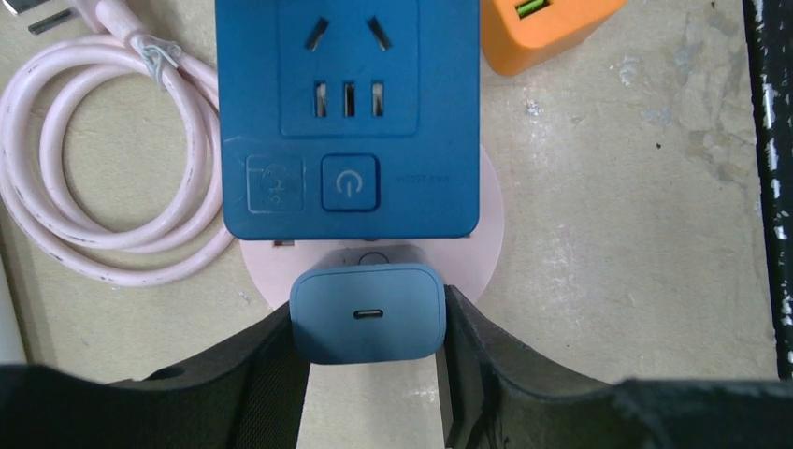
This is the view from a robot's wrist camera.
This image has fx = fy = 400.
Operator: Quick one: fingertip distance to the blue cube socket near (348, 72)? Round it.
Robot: 9 cm.
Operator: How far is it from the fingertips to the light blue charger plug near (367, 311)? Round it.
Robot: 4 cm.
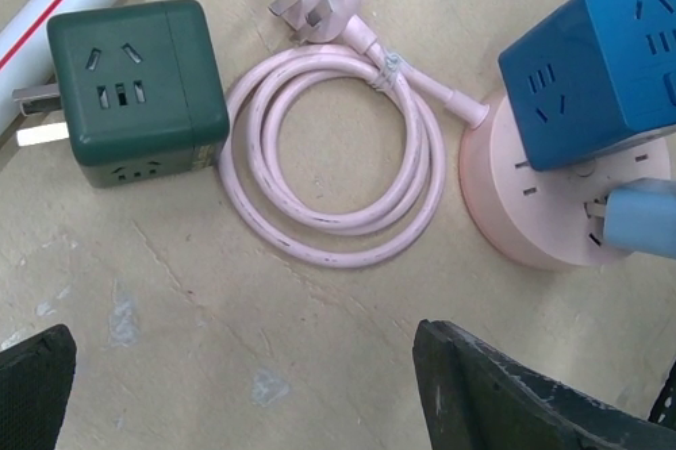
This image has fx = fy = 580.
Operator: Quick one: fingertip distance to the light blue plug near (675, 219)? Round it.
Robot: 19 cm.
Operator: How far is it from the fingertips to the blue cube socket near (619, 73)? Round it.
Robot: 17 cm.
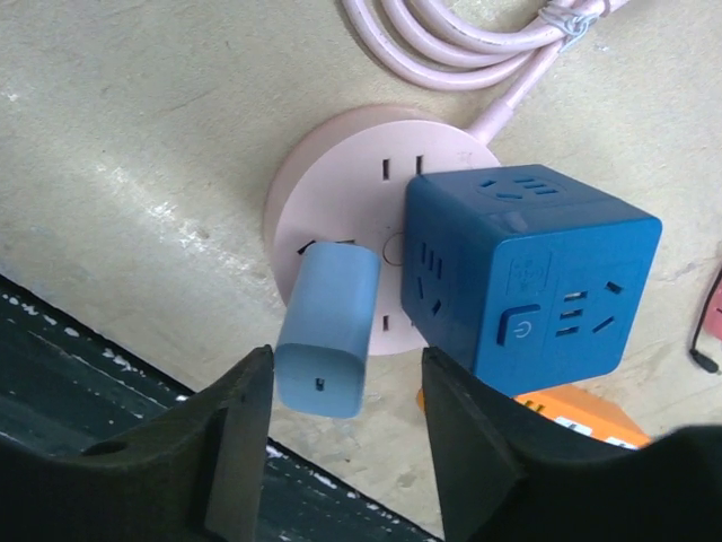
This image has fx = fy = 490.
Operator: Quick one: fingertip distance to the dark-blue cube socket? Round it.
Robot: 6 cm.
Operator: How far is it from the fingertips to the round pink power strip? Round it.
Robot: 7 cm.
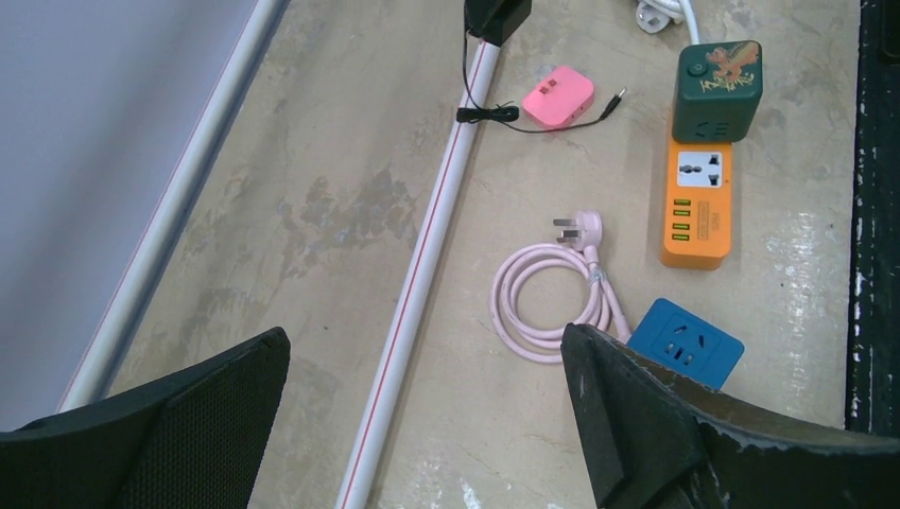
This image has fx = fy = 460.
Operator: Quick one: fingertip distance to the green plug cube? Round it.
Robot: 33 cm.
